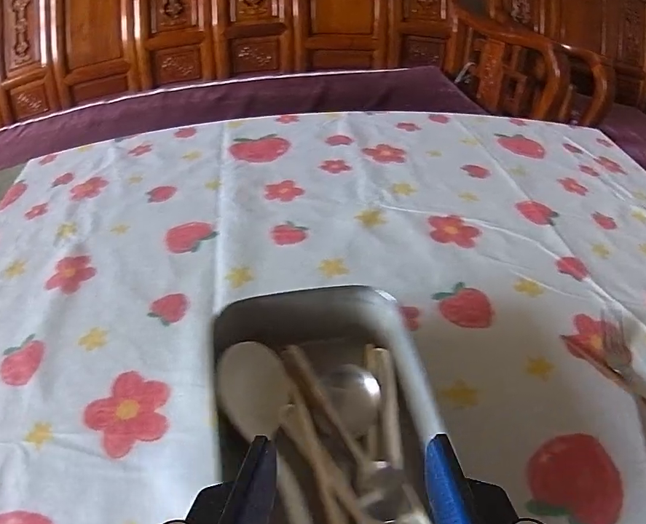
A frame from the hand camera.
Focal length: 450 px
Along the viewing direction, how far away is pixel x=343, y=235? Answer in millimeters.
430 millimeters.
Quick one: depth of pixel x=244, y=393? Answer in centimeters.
26.3 centimeters.
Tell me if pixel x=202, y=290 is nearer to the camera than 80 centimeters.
Yes.
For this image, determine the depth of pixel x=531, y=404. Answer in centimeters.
28.7 centimeters.
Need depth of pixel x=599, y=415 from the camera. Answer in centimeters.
27.7 centimeters.
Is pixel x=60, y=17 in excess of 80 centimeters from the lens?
Yes.
